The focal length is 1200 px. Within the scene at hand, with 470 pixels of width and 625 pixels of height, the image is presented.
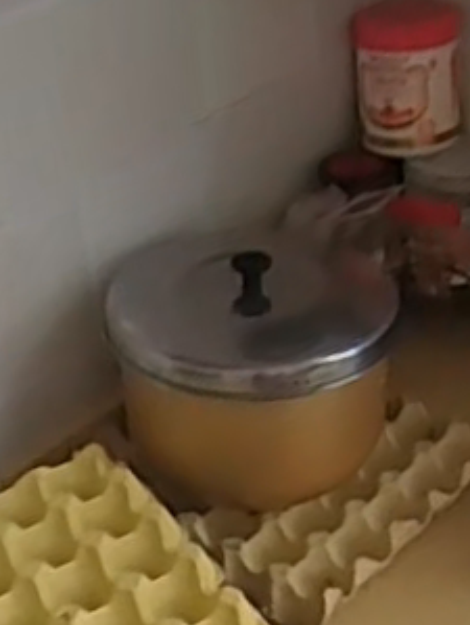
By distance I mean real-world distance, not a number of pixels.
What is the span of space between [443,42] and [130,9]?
12.64 inches

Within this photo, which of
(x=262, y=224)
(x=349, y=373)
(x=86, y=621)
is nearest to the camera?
(x=86, y=621)

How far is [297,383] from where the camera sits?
936mm

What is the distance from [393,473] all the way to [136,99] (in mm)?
386

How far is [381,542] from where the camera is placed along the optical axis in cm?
95.3

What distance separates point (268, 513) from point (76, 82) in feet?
1.254

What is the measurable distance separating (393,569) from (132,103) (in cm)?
44.4

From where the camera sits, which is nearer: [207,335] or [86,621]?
[86,621]

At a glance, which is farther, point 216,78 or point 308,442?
point 216,78

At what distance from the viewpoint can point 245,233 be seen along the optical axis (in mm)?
1168

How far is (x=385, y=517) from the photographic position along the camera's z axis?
981mm

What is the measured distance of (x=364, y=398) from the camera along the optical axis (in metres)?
0.966

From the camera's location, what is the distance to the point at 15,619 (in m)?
0.837

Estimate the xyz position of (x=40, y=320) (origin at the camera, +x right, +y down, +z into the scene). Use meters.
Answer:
(-0.166, 0.008, 1.034)

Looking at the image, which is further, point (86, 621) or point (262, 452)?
point (262, 452)

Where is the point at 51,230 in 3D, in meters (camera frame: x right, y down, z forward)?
(-0.152, -0.066, 1.005)

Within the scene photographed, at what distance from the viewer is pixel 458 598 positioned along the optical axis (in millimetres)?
976

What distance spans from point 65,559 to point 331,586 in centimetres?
21.0

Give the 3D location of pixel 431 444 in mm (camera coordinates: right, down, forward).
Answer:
(174, 117, 1055)

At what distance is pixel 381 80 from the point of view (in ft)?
3.761

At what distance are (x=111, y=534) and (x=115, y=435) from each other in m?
0.198

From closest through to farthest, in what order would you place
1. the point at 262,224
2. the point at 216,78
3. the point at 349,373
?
the point at 349,373 → the point at 216,78 → the point at 262,224

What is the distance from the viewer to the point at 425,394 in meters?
1.228
